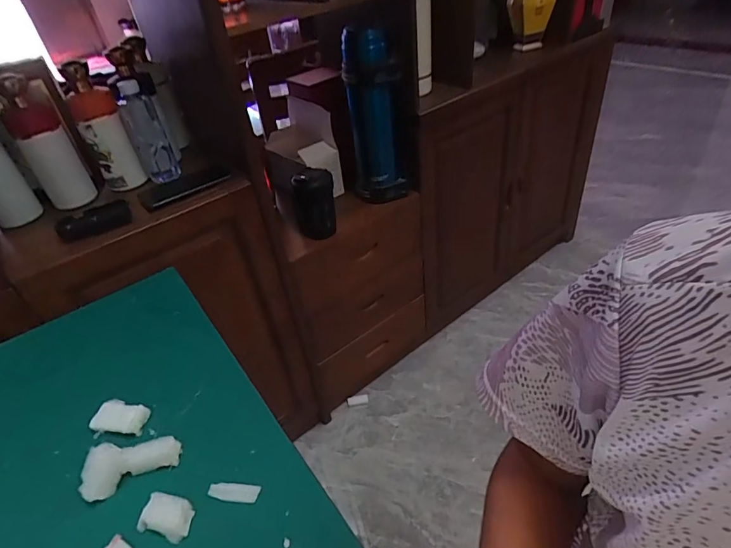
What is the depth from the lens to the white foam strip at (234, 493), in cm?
42.9
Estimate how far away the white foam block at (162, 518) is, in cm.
41.1
